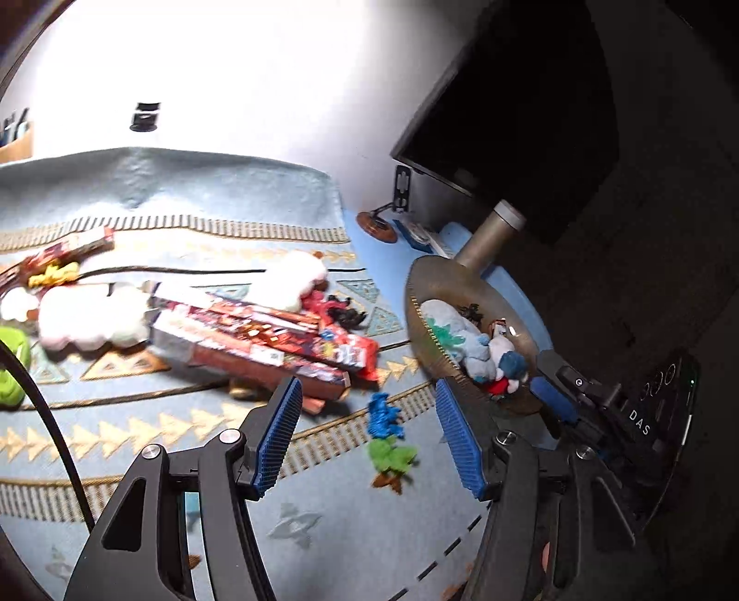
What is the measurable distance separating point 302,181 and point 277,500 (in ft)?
1.313

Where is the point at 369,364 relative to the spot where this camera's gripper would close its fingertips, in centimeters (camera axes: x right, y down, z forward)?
(0.3, 2.1, 15.6)

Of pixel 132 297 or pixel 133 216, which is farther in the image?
pixel 133 216

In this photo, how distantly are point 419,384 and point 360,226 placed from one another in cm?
32.7

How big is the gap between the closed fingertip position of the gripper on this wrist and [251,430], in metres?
0.064

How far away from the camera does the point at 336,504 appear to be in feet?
0.610

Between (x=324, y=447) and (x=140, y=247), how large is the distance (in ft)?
0.870

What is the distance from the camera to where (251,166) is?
321 mm

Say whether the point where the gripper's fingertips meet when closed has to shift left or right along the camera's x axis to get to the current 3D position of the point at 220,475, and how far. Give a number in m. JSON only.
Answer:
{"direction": "left", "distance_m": 0.038}

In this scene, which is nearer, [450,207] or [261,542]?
[261,542]

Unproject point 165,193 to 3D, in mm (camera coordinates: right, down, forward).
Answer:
(-242, -140, 259)

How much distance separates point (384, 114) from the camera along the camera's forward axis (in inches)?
15.90

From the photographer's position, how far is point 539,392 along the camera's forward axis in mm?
222

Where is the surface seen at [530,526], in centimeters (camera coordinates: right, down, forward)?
(3.6, 4.7, 4.0)

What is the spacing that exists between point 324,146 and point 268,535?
497 mm

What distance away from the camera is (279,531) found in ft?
0.492

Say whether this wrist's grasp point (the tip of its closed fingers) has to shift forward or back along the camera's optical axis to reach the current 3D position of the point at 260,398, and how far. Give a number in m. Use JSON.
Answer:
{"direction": "forward", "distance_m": 0.087}

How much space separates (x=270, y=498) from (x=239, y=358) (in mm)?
107

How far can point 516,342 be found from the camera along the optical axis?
17.14 inches

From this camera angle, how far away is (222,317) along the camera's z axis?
0.205 m

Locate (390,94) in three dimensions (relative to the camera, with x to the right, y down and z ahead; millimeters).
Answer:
(40, -358, 374)

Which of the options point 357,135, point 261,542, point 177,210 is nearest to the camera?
point 261,542

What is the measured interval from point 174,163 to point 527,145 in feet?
1.973

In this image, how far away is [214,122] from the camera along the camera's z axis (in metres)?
0.282

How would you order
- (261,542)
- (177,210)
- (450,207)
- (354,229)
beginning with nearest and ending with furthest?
(261,542), (177,210), (354,229), (450,207)

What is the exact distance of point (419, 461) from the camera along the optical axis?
0.823ft
